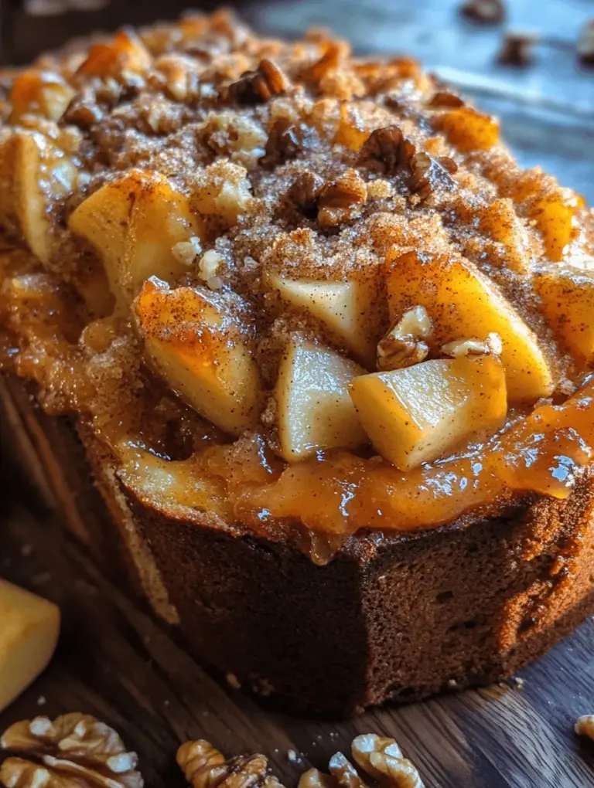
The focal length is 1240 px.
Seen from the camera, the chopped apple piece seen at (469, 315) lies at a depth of 23.8 cm.
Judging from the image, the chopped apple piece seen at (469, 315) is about 4.0 cm long.
